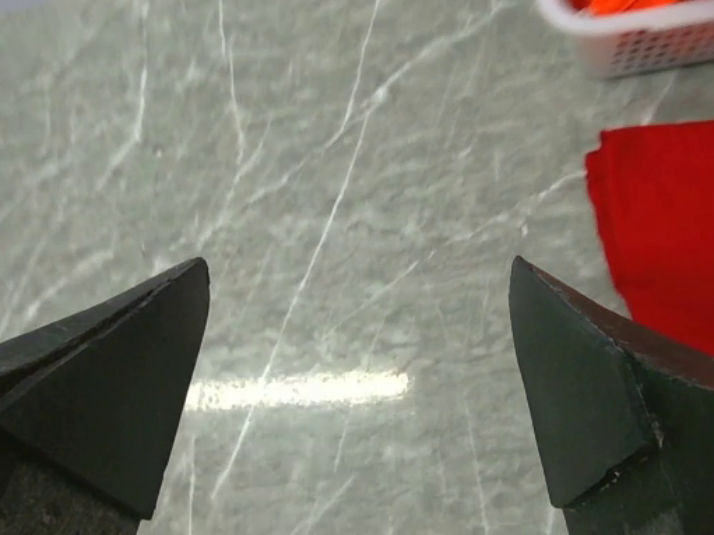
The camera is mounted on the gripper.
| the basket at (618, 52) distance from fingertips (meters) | 0.327 |
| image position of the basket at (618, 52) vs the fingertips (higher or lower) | higher |
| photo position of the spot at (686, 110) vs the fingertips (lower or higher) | higher |
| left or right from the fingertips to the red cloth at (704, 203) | right |
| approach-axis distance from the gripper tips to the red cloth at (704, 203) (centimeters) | 15.0 |
